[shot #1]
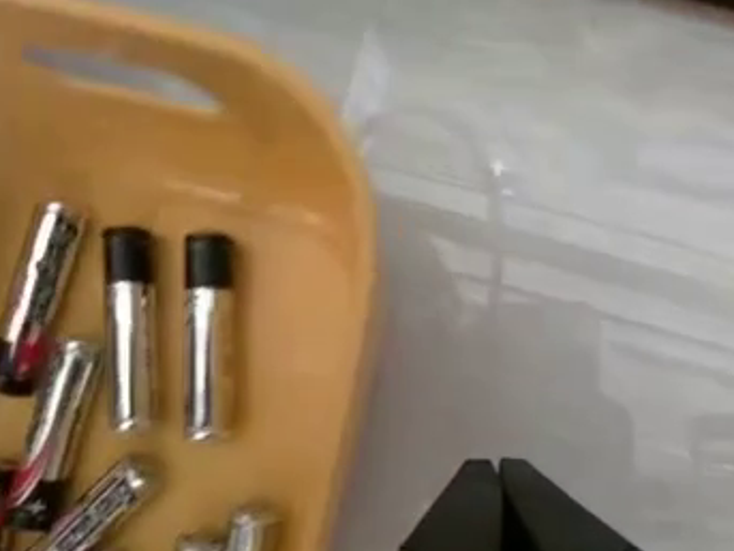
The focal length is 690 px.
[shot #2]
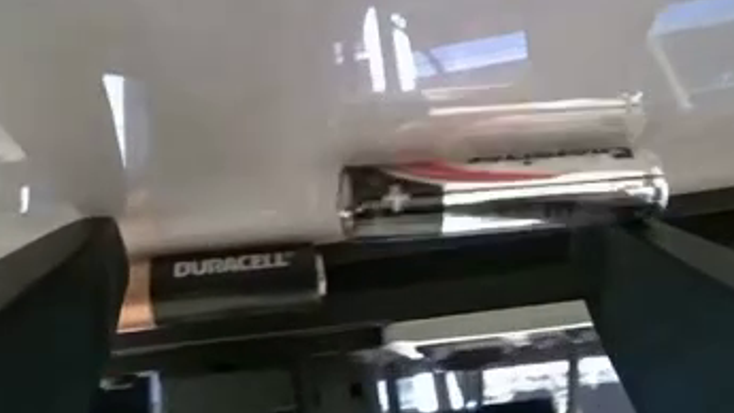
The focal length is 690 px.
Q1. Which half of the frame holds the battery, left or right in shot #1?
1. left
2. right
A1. 1

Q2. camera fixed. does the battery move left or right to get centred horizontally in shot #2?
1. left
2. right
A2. 1

